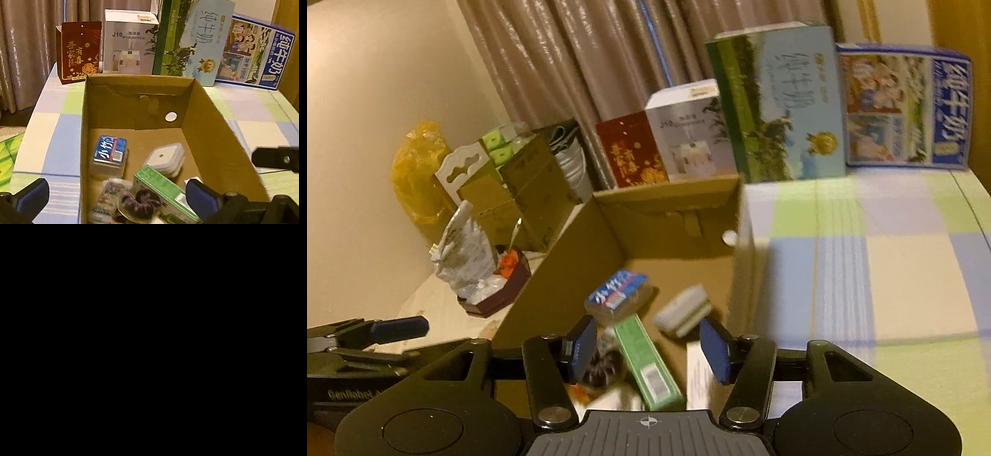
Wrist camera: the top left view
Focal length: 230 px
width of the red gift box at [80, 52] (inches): 4.6
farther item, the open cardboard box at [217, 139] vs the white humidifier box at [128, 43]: white humidifier box
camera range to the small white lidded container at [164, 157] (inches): 14.8
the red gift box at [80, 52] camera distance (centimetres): 57.4
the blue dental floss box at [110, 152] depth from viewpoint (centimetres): 37.8
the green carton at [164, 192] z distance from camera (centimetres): 31.0
